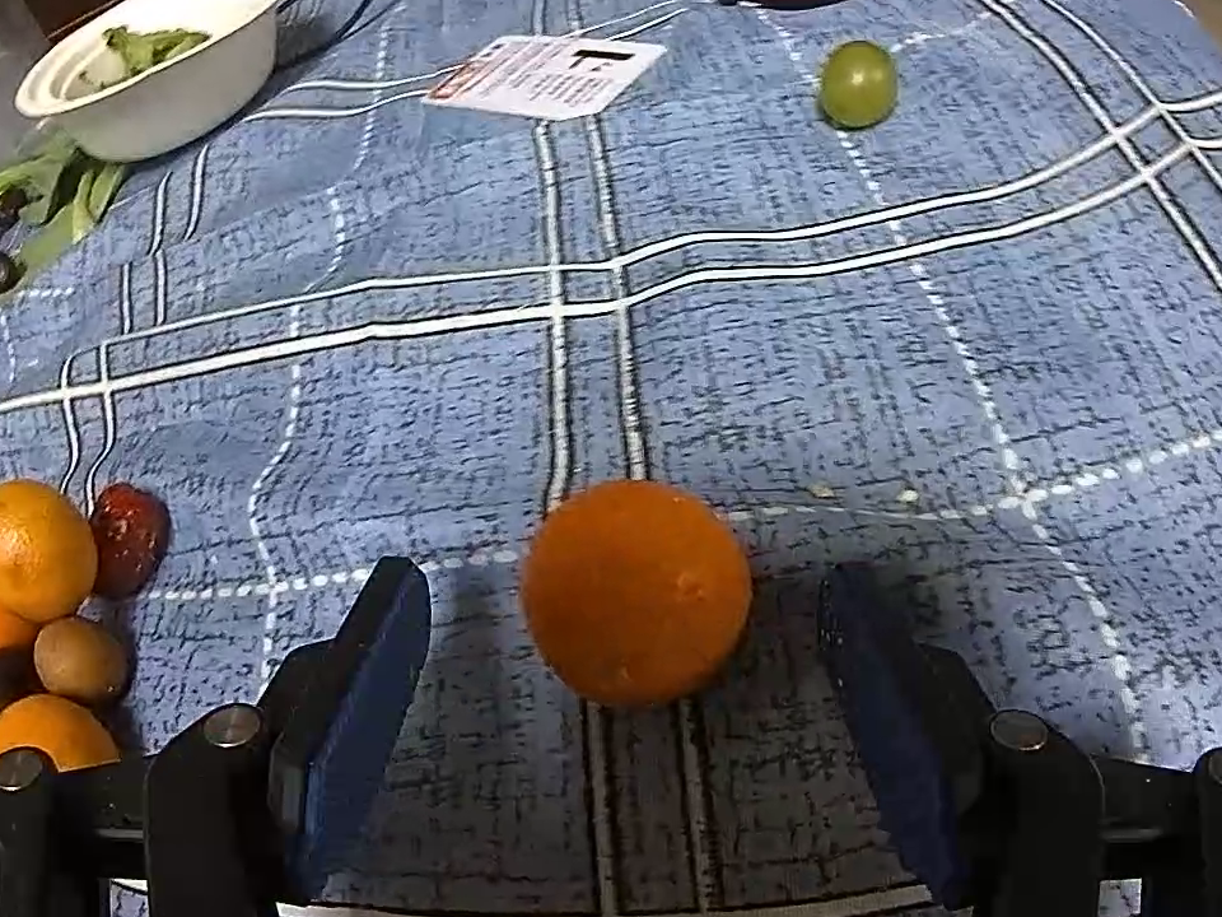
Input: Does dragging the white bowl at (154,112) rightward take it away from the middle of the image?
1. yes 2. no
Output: 2
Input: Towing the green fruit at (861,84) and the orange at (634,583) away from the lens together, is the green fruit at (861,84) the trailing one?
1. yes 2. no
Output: 2
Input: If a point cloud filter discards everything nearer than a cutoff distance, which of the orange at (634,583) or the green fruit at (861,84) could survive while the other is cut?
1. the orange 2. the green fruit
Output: 2
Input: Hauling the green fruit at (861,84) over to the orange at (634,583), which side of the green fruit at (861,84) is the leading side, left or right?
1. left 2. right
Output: 1
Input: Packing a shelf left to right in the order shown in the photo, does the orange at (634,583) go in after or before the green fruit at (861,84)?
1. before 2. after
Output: 1
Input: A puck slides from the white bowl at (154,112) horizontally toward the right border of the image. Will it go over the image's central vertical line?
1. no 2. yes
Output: 2
